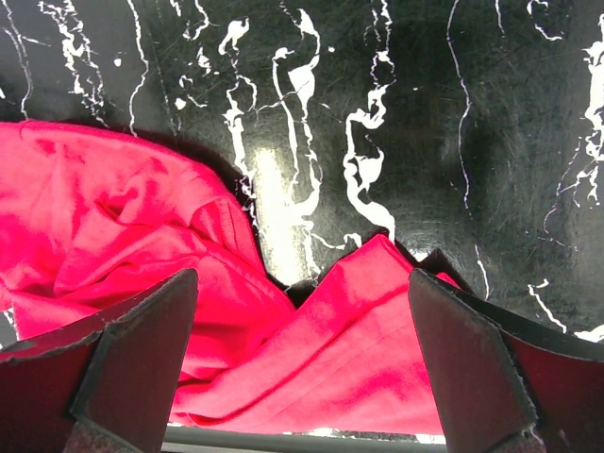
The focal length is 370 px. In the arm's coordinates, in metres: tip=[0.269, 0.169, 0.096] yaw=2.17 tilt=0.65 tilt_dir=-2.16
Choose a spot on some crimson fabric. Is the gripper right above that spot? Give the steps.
Crimson fabric: at (108, 212)
Going straight down, the gripper lands at: (340, 225)
Offset right in the picture ≈ -0.158 m
Offset up in the picture ≈ 0.003 m
Picture right, in the arm's axes = (cos(yaw), sin(yaw)) = (cos(2.17), sin(2.17)) = (-0.564, 0.826)
Picture up, in the arm's axes = (-sin(yaw), cos(yaw)) = (-0.826, -0.564)
Move = offset right · picture right + offset up · picture up = -0.158 · (-0.564, 0.826) + 0.003 · (-0.826, -0.564) = (0.087, -0.132) m
New position = tip + move = (0.269, 0.169) + (0.087, -0.132) = (0.356, 0.037) m
Length of the move = √(0.087² + (-0.132)²) = 0.158 m
Lined up (within 0.02 m)? 0.158 ≥ 0.02, so no
